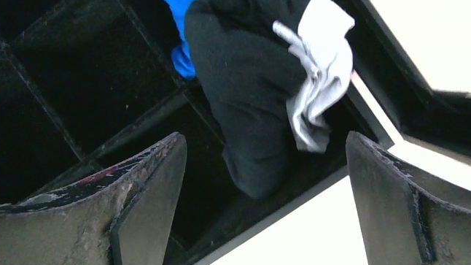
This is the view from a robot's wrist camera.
L/R of the rigid black divided box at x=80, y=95 w.r.t. gripper	left
the rigid black divided box forward distance from tips along the tool axis (cm)	6
